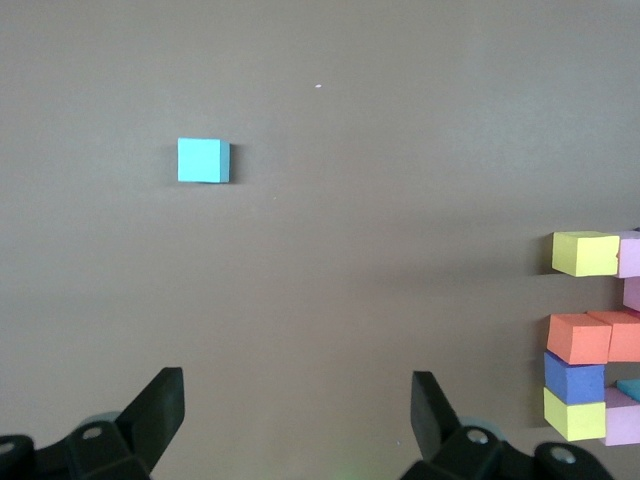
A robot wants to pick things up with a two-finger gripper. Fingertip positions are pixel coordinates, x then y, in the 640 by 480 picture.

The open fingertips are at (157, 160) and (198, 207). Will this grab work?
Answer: No

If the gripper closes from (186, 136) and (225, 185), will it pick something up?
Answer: Yes

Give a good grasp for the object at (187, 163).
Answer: [[196, 134], [216, 189]]

